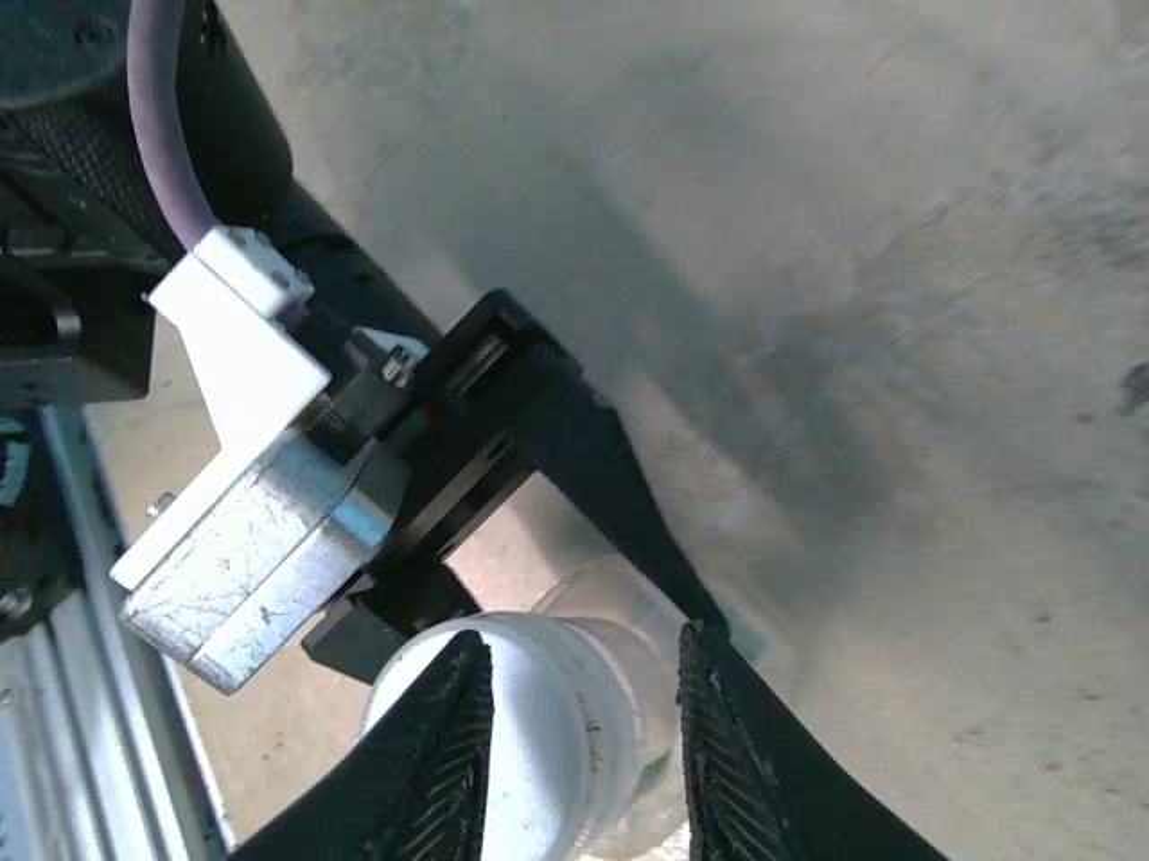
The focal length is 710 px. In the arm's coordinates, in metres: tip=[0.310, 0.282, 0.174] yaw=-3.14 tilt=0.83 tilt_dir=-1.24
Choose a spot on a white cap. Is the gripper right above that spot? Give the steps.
White cap: pixel (564, 739)
Going straight down, the gripper lands at: (597, 664)
Offset right in the picture ≈ -0.003 m
Offset up in the picture ≈ -0.010 m
Picture right, in the arm's axes = (cos(yaw), sin(yaw)) = (cos(-3.14), sin(-3.14)) = (-1.000, -0.002)
Picture up, in the arm's axes = (-sin(yaw), cos(yaw)) = (0.002, -1.000)
Move = offset right × picture right + offset up × picture up = -0.003 × (-1.000, -0.002) + (-0.010) × (0.002, -1.000) = (0.003, 0.010) m
Goal = tip + move = (0.310, 0.282) + (0.003, 0.010) = (0.313, 0.292) m
Length of the move = √(0.003² + 0.010²) = 0.010 m
Lined up (within 0.02 m)? 0.010 < 0.02, so yes
